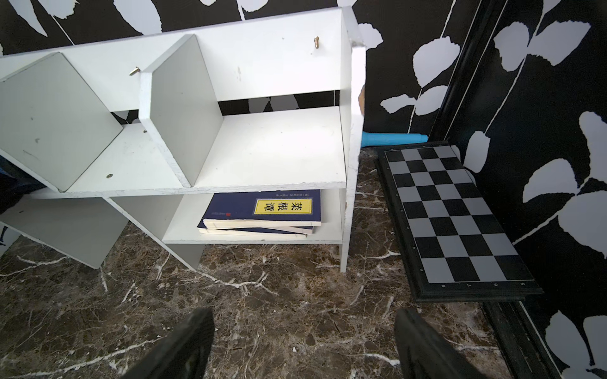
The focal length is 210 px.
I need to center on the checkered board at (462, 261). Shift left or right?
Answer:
right
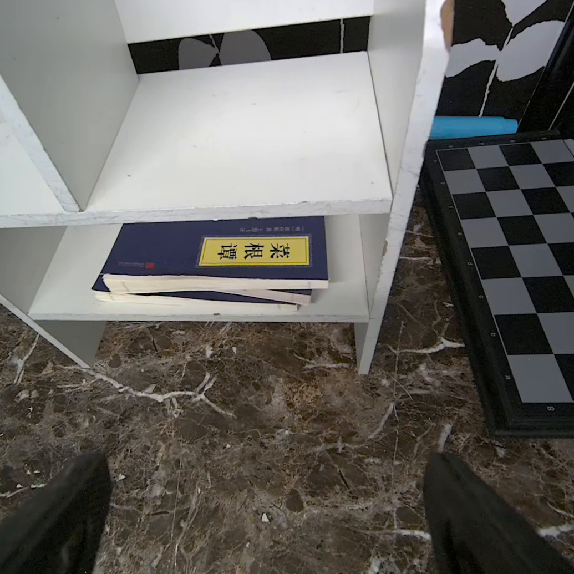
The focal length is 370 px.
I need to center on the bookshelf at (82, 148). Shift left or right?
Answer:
left
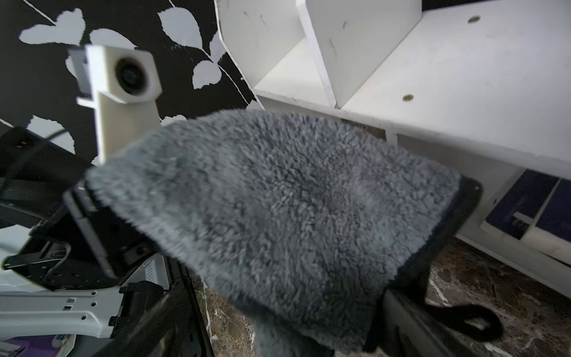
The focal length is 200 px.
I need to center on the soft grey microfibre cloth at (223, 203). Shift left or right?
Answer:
left
